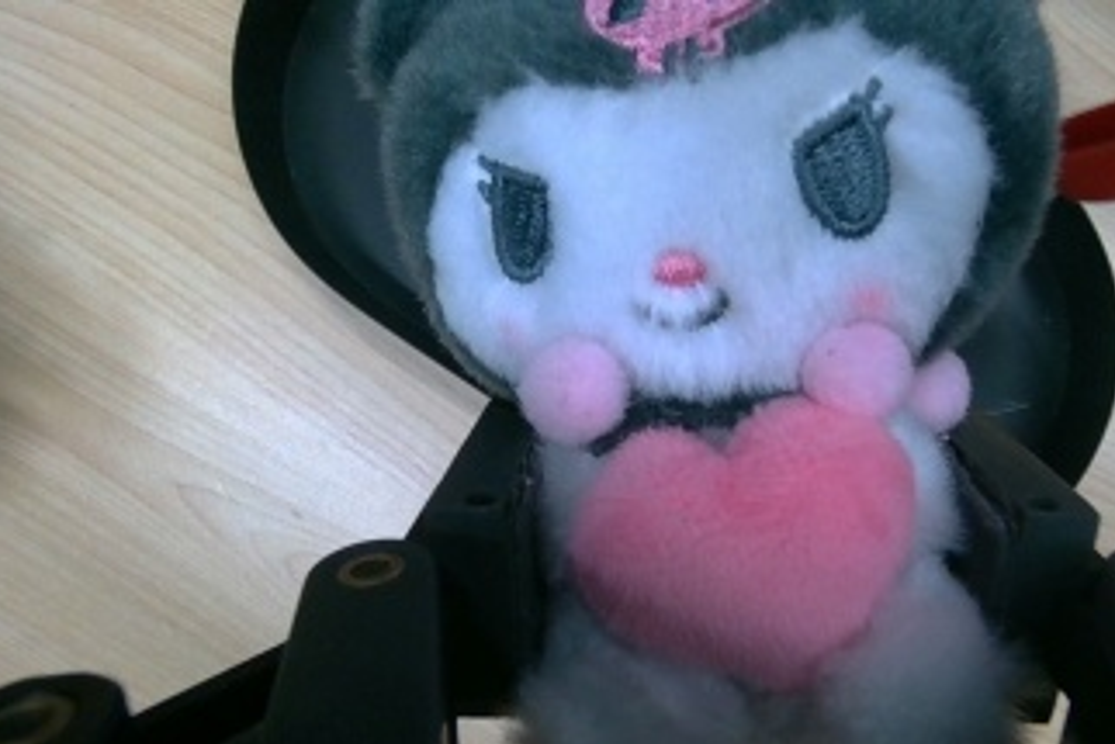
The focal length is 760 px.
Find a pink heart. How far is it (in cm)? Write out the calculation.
Location: (739, 541)
Opposite edges: (594, 484), (896, 577)
Size in pixels = √((896 − 594)² + (577 − 484)²) = 316 px
Actual size ≈ 3.1 cm
Depth = focal length × actual size ÷ size in pixels = 760 × 3.1 ÷ 316 = 7.5 cm
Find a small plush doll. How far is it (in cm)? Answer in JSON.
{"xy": [718, 185], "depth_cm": 7.1}
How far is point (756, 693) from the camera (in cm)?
7.4
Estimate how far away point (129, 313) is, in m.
0.261
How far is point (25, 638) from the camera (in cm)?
26.7
